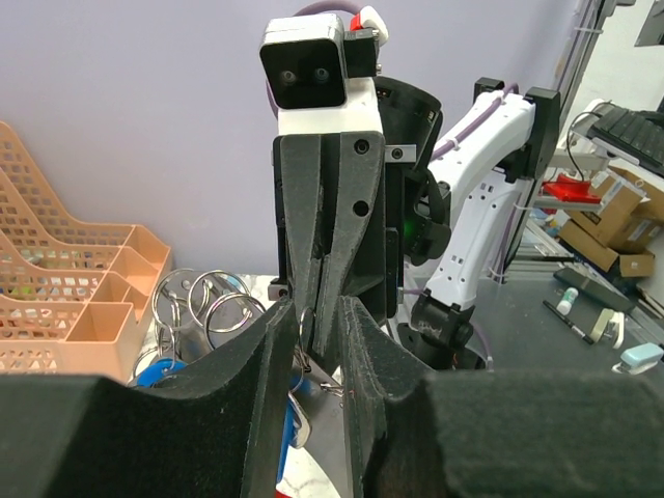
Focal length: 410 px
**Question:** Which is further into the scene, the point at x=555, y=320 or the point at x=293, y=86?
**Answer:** point at x=555, y=320

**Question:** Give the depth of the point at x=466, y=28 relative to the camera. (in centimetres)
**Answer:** 68.5

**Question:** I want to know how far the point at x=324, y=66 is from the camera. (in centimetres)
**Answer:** 20.8

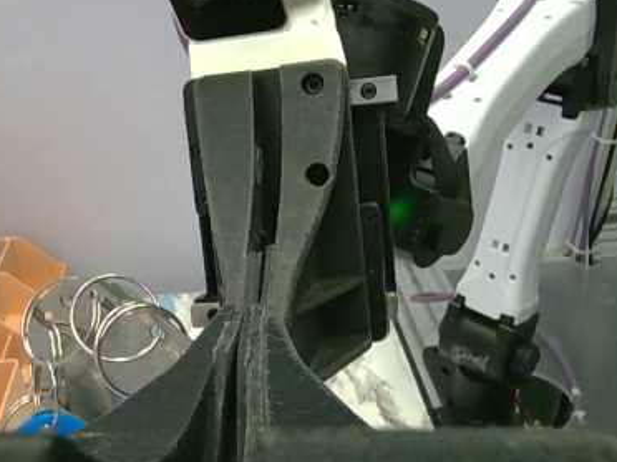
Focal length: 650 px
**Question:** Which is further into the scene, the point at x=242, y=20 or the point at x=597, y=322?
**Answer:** point at x=597, y=322

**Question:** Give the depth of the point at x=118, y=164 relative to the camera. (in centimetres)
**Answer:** 80.8

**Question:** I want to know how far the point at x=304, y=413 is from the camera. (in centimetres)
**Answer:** 8.5

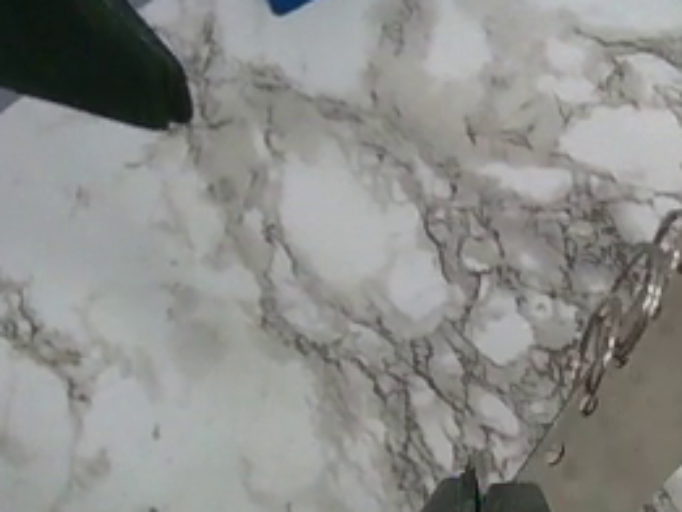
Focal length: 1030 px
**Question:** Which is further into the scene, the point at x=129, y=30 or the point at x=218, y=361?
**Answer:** point at x=218, y=361

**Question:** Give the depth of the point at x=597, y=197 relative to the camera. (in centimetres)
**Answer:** 40.0

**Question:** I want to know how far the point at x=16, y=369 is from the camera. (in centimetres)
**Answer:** 45.6

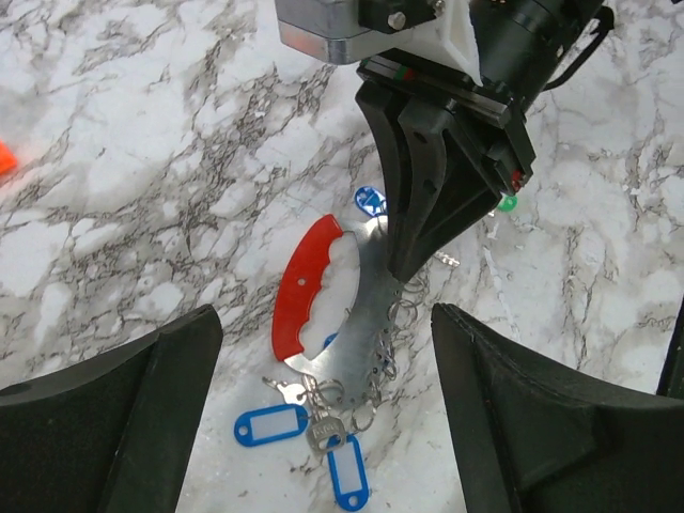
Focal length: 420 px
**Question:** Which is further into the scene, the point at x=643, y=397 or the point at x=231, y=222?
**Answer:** point at x=231, y=222

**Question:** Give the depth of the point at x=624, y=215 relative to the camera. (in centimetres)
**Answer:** 38.5

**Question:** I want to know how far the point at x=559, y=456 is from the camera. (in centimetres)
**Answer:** 6.4

